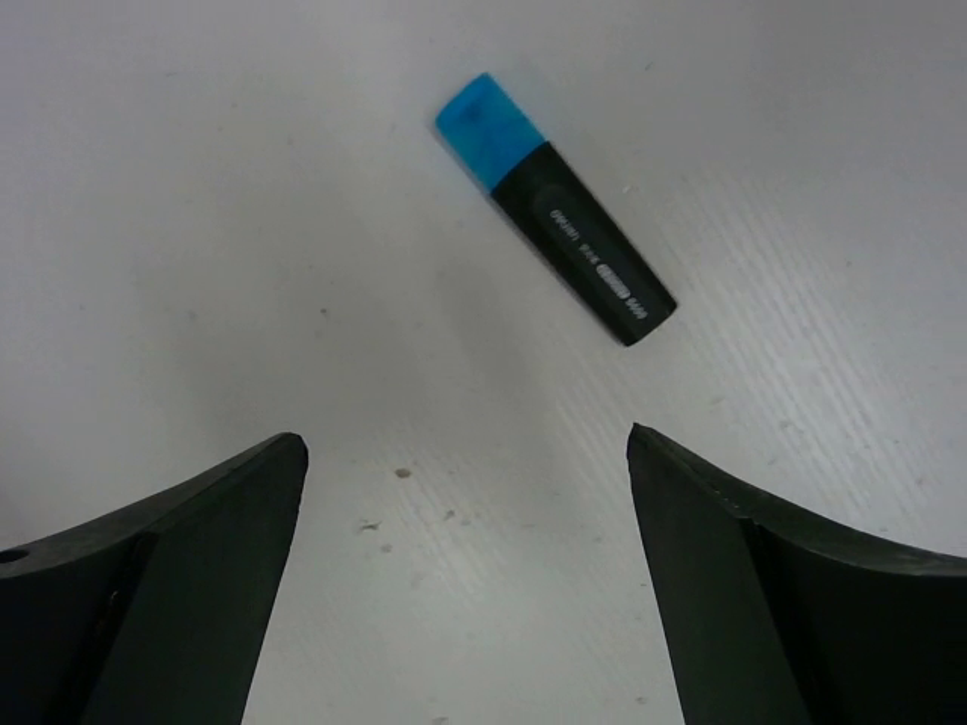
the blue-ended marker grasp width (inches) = 1.0
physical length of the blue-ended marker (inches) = 4.0
